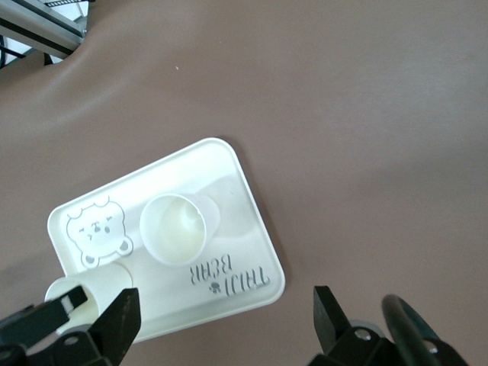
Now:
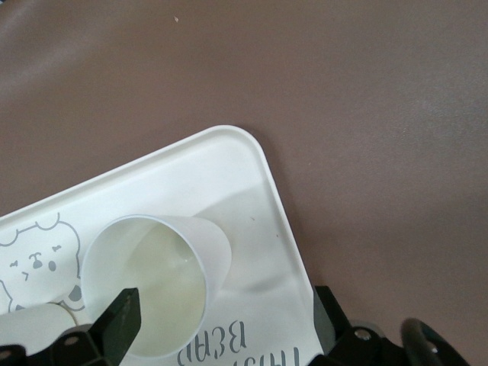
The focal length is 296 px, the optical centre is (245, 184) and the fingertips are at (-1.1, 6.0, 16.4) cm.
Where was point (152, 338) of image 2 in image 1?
[175, 256]
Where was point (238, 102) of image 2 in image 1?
[218, 122]
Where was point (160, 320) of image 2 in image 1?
[179, 250]
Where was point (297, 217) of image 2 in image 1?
[258, 191]
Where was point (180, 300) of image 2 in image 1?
[191, 241]
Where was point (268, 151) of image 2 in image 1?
[238, 151]
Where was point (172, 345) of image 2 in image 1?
[186, 259]
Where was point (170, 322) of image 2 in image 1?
[186, 251]
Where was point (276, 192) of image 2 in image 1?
[244, 178]
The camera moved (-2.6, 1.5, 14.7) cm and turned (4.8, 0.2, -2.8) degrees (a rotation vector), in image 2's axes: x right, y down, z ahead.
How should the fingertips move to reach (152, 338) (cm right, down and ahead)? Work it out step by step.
In image 1: (175, 256)
Lens distortion: small
With the camera's turn undone = (175, 256) rotated by (-4.8, -0.2, 2.8) degrees = (168, 279)
Shift in y = 279 - 338 = -59 px
Pixels from centre = 279 - 184 = 95 px
Depth = (focal length × move down - pixels from centre × move ahead) / shift = (296 × 1.5 - 95 × 14.7) / (-59) = (444 - 1396.5) / (-59) = -952.5 / (-59) = 16.1 cm
Right of the camera ≈ -5.2 cm
Down from the camera ≈ 8.5 cm
Offset = (right, down, depth) - fingertips = (-5.2, 8.5, 16.1) - (-1.1, 6.0, 16.4) = (-4.1, 2.5, -0.3) cm
Between the fingers? no
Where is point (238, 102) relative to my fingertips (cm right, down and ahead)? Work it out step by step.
In image 1: (218, 122)
Lens distortion: small
With the camera's turn undone = (218, 122) rotated by (-4.8, -0.2, 2.8) degrees = (220, 146)
Shift in y = 146 - 102 = 44 px
Pixels from centre = 146 - 184 = -38 px
Depth = (focal length × move down - pixels from centre × move ahead) / shift = (296 × 1.5 - (-38) × 14.7) / 44 = (444 - (-558.6)) / 44 = 1002.6 / 44 = 22.8 cm
Right of the camera = (x - centre x) × depth / focal length = (238 - 245) × 22.8 / 296 = -0.5 cm
Down from the camera = (y - centre y) × depth / focal length = (102 - 184) × 22.8 / 296 = -6.3 cm
Offset = (right, down, depth) - fingertips = (-0.5, -6.3, 22.8) - (-1.1, 6.0, 16.4) = (0.6, -12.3, 6.4) cm
Between the fingers? no
